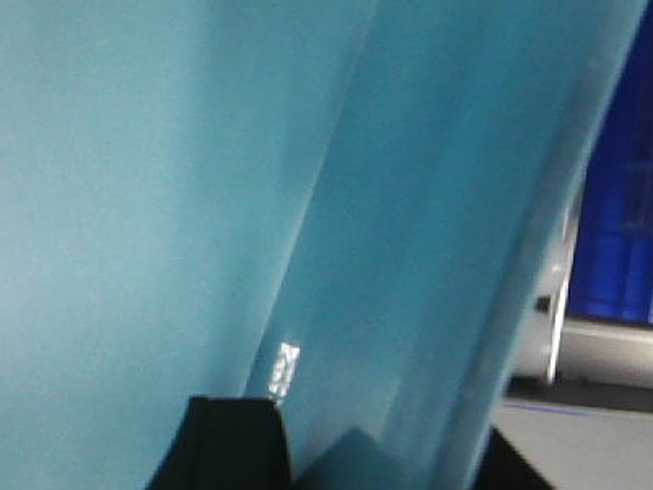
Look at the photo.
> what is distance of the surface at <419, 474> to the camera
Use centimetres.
Approx. 7.8 centimetres
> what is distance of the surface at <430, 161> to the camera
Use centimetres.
Approx. 11.8 centimetres
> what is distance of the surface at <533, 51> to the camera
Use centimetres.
Approx. 8.9 centimetres
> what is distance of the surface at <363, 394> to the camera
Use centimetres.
Approx. 10.4 centimetres
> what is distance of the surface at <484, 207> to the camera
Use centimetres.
Approx. 8.9 centimetres
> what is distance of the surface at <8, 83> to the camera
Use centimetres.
Approx. 17.1 centimetres
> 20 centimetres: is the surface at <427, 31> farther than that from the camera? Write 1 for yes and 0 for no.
0
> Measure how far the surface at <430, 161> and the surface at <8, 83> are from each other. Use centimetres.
Approx. 10.1 centimetres
